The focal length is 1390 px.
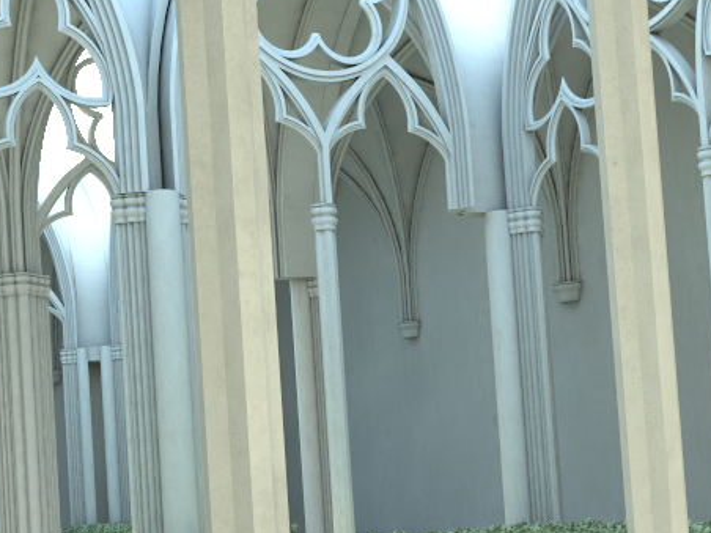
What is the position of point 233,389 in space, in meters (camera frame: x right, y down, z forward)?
(-0.29, 0.29, 3.35)

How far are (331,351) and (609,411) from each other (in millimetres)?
7535

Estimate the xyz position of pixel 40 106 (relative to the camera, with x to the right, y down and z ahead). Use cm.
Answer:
(-360, -182, 1655)

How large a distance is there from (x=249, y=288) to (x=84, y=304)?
74.9 feet

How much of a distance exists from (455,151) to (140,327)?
12.3 ft

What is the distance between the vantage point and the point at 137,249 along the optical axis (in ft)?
40.1

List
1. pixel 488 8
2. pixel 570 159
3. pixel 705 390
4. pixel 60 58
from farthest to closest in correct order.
pixel 570 159 → pixel 705 390 → pixel 60 58 → pixel 488 8

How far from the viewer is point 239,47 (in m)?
3.47

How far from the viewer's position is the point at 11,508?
52.3 feet

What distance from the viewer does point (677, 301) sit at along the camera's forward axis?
59.7 feet

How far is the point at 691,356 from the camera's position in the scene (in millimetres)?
17921

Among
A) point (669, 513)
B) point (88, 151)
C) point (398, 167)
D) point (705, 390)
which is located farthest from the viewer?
point (398, 167)

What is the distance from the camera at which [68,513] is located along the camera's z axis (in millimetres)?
29023

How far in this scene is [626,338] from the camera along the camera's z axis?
3.98 m

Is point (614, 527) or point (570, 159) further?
point (570, 159)

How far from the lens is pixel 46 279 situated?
16.6 m

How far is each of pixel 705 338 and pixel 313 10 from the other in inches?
252

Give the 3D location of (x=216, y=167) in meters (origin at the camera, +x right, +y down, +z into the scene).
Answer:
(-0.33, -0.24, 3.43)

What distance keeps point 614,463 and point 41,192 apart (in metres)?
12.7

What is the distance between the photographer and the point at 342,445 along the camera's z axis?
12.9 metres

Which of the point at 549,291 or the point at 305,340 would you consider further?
the point at 549,291

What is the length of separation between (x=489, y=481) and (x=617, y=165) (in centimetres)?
1844
